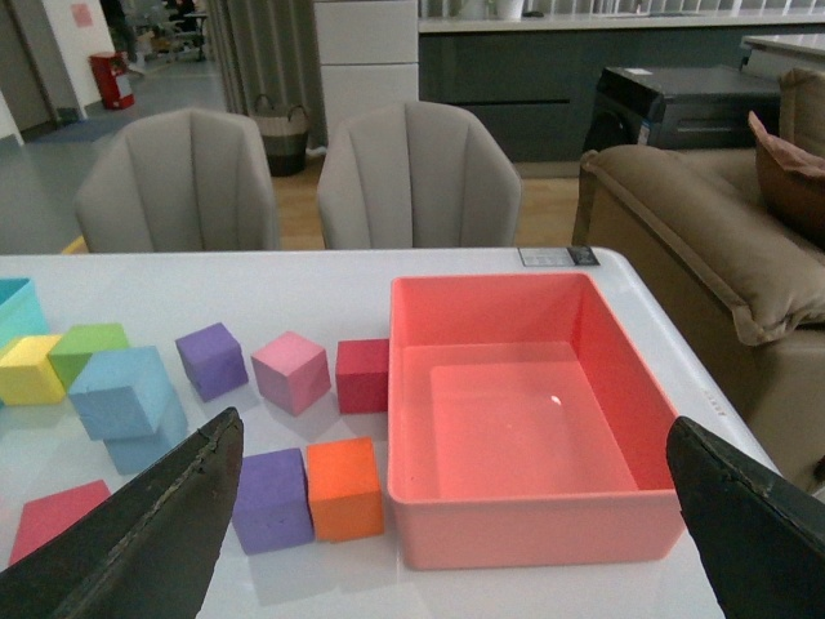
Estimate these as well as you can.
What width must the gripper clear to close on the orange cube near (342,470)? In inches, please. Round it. I'd say 2 in.
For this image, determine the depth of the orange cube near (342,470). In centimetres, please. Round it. Estimated at 44 cm.
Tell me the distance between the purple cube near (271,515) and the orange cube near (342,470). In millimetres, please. About 67 mm.
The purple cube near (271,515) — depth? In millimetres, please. 419 mm.
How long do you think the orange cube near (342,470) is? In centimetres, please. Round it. I'd put the orange cube near (342,470) at 8 cm.
